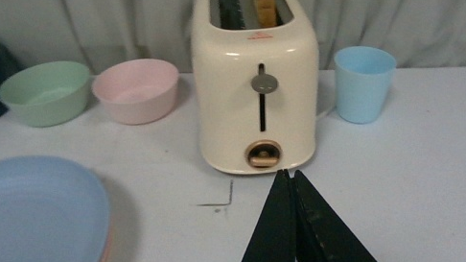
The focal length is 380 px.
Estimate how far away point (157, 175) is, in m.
0.44
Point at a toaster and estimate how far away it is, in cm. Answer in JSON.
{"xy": [256, 73], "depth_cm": 35.4}
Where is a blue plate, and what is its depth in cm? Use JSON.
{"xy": [22, 222], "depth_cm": 38.2}
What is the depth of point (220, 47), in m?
0.36
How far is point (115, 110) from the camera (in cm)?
50.9
